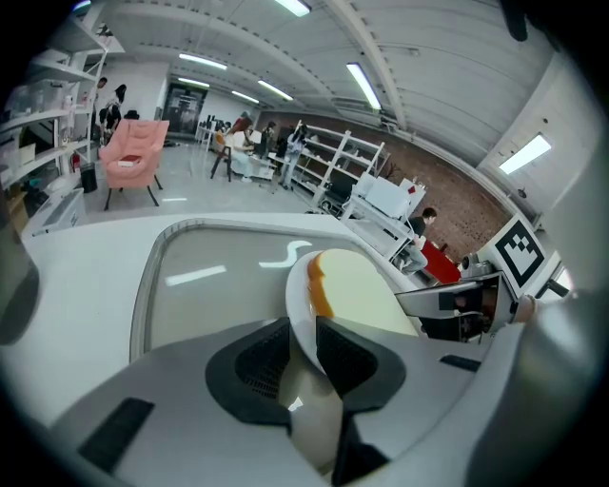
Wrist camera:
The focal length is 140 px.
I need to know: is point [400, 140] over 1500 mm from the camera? yes
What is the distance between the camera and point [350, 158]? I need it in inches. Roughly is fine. 141
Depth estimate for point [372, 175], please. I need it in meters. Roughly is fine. 3.49
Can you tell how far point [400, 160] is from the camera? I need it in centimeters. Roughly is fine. 300
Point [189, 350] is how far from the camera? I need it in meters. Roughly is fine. 0.09
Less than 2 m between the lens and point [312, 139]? no
